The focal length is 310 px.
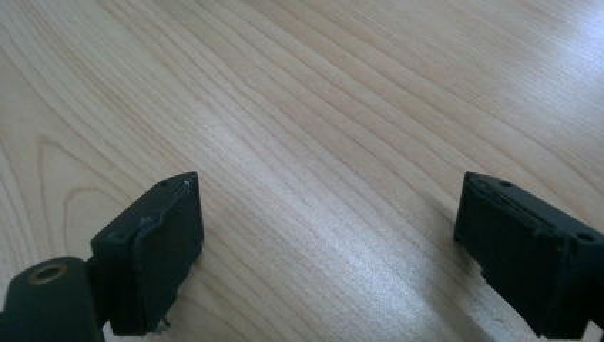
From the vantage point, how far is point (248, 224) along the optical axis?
103mm

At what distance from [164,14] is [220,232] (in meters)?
0.120

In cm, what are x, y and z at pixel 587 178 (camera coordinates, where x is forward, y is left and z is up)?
(11.1, -10.3, -0.3)

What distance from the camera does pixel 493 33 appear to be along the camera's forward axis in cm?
14.8

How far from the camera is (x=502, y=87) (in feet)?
0.431

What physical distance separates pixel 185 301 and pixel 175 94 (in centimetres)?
8.3

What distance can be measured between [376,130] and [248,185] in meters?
0.054

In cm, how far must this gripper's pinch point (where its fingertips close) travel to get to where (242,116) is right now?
4.5

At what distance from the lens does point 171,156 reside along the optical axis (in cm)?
11.6

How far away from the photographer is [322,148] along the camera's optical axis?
11.7 cm

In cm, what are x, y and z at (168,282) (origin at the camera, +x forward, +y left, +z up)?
(6.9, 3.0, -2.5)

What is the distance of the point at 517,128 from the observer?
121mm

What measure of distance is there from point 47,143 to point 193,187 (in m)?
0.081

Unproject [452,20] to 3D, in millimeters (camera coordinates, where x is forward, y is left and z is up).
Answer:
(152, -75, 74)

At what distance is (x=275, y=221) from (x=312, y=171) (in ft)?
0.074

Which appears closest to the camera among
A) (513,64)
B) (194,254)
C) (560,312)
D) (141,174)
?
(560,312)

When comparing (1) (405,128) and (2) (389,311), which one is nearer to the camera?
(2) (389,311)

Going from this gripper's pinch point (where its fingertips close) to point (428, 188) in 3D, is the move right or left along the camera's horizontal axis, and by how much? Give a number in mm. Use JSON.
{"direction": "right", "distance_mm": 36}

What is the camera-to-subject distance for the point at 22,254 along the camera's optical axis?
0.325ft

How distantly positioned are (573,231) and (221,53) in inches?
5.44

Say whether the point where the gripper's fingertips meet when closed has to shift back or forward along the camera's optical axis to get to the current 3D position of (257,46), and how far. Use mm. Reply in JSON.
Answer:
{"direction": "forward", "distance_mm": 32}

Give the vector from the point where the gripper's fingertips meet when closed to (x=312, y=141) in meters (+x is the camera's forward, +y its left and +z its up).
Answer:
(0.006, 0.005, 0.018)

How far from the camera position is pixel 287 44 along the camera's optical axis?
0.144 m

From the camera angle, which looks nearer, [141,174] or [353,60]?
[141,174]

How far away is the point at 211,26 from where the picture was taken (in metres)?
0.151

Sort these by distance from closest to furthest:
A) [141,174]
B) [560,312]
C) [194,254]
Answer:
[560,312], [194,254], [141,174]

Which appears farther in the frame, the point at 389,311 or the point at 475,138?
the point at 475,138
